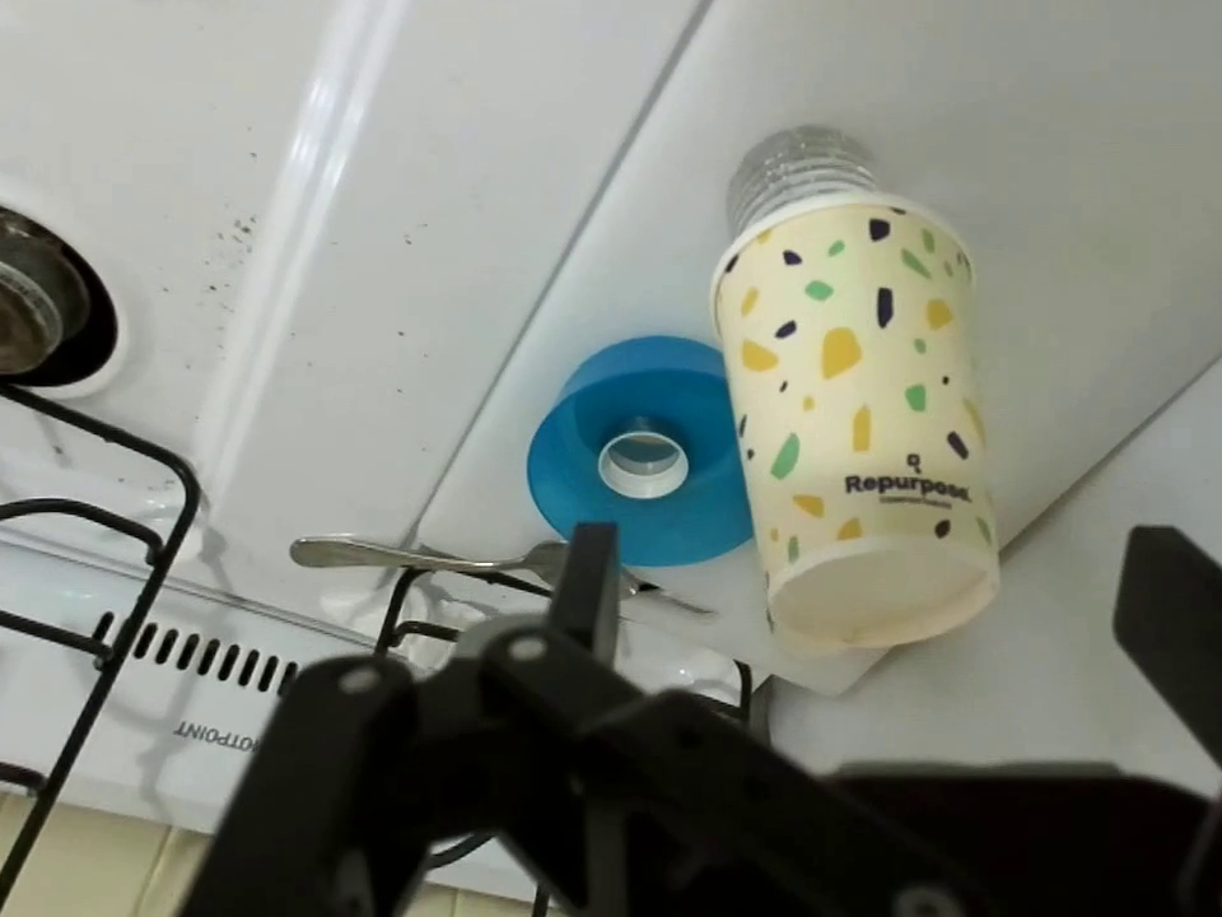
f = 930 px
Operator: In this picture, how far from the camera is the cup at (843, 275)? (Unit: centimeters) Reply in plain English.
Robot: From the lens, the cup at (843, 275) is about 26.7 centimeters away.
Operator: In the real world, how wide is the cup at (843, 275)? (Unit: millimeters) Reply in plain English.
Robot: The cup at (843, 275) measures 67 millimeters across.
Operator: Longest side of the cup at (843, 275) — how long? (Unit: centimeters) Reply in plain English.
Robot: Tip to tip, the cup at (843, 275) measures about 13.3 centimeters.
